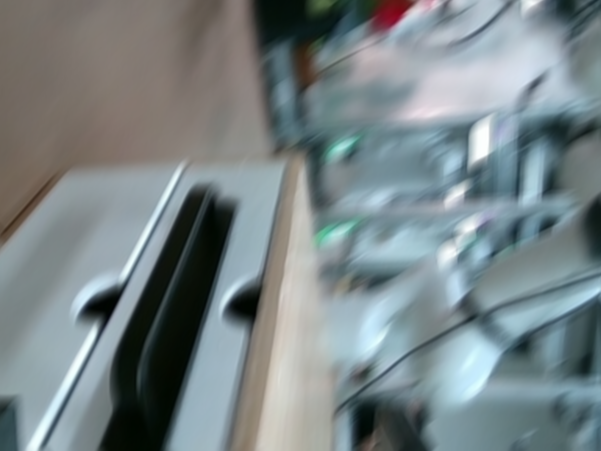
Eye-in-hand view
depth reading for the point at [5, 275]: 36.1cm
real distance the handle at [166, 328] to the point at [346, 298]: 78.6cm
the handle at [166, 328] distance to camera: 27.9cm
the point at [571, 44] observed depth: 75.4cm
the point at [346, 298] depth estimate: 104.9cm
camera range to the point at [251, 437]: 24.7cm
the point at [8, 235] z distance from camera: 41.1cm
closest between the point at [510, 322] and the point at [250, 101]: the point at [510, 322]
